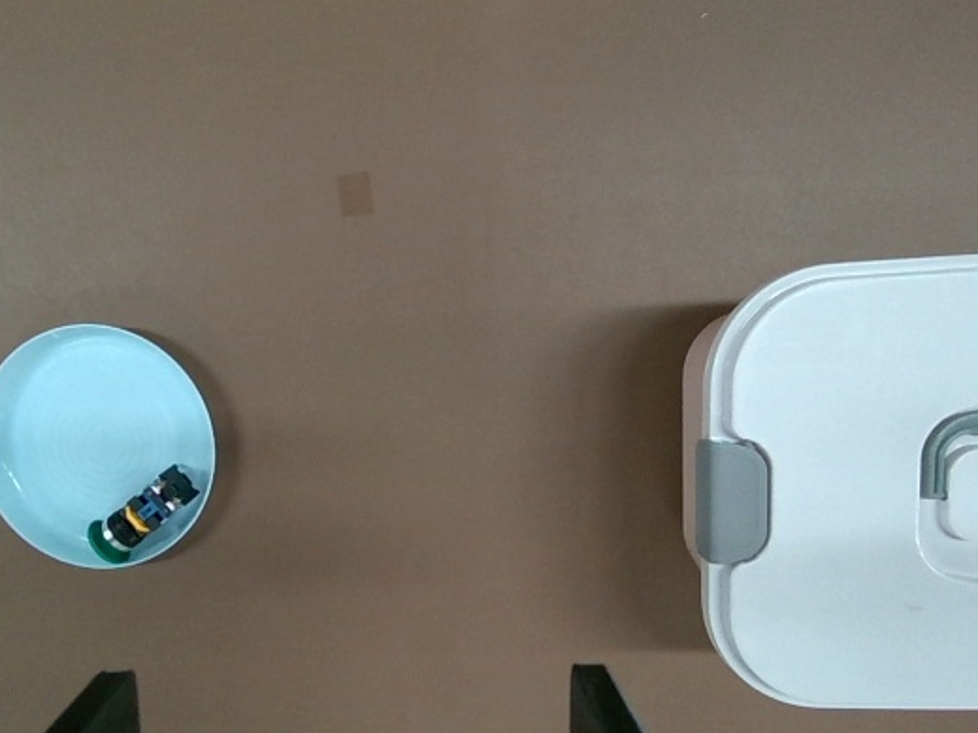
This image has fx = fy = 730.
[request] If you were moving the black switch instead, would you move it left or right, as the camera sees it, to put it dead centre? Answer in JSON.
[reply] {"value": "right"}
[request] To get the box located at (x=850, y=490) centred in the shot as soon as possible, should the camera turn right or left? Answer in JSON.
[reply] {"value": "right"}
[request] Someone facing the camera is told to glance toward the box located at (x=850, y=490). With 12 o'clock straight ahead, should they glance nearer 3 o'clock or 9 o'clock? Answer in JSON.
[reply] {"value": "9 o'clock"}
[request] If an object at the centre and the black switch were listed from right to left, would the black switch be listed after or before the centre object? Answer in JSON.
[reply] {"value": "after"}
